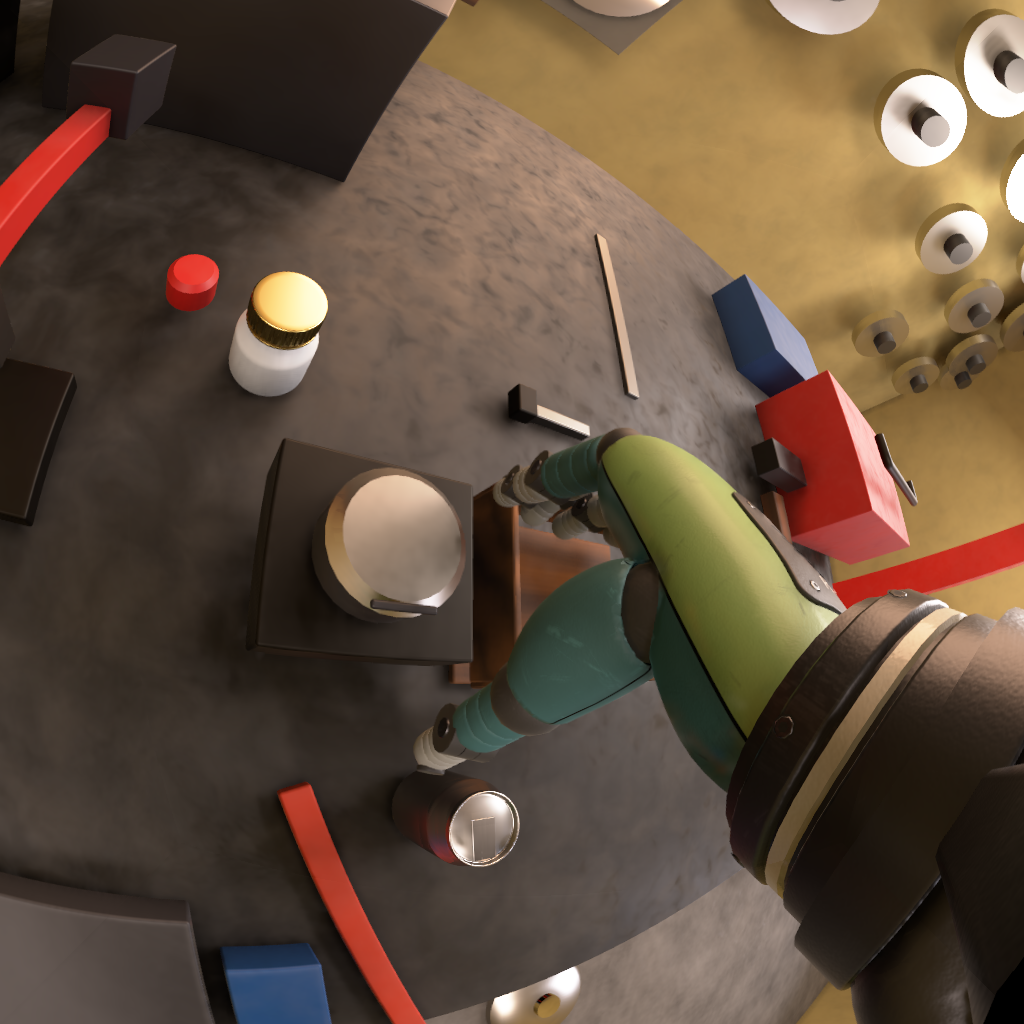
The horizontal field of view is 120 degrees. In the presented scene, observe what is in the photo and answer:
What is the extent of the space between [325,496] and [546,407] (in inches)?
10.86

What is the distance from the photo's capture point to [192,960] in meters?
0.133

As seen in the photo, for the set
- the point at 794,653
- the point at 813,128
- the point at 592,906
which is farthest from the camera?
the point at 813,128

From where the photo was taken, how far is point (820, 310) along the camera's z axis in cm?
231.0

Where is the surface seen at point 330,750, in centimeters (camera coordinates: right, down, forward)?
(-10.6, 14.0, 25.0)

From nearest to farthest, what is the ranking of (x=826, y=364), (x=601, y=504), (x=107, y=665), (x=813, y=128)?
(x=601, y=504) < (x=107, y=665) < (x=813, y=128) < (x=826, y=364)

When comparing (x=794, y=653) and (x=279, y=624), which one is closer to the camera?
(x=794, y=653)

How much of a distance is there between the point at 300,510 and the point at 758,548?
193 mm

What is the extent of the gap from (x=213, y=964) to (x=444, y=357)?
0.471 m

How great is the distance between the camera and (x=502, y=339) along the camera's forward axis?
446 mm

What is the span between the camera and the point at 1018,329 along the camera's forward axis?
1.767 m

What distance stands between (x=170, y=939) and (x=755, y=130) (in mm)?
2414

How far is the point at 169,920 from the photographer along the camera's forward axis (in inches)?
5.42

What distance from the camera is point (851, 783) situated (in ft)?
0.143

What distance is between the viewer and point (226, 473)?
262mm

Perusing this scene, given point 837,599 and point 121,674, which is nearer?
point 837,599

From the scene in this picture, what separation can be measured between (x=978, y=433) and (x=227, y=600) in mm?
4278

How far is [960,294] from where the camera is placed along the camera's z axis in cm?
170.5

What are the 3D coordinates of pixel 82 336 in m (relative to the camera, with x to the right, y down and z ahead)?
(-0.279, -0.114, 0.216)

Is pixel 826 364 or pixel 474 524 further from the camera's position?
pixel 826 364

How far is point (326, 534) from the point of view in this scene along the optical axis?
19.0cm

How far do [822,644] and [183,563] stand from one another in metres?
0.288

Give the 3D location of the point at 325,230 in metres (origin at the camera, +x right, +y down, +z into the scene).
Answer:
(-0.164, -0.247, 0.359)
